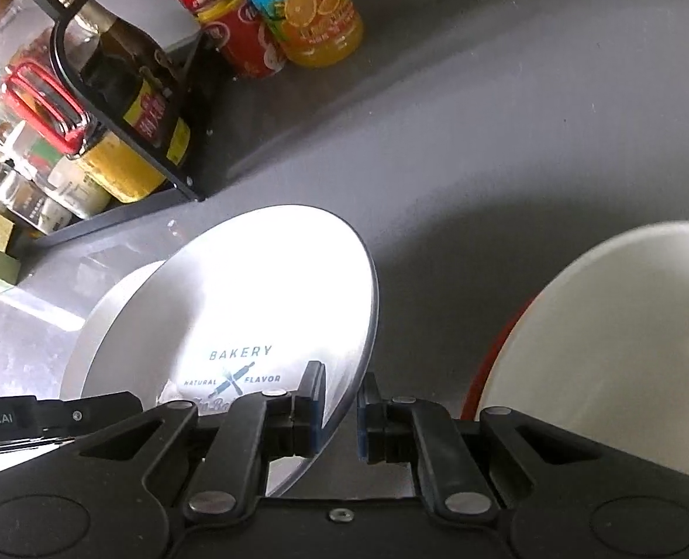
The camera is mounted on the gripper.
Taking depth into account, pixel (257,430) and pixel (181,202) are 12.9 in apart.
From the look of it, pixel (152,13) is 14.5 in from the camera.
A straight line from pixel (152,13) to pixel (596,236) would be 18.2 in long.
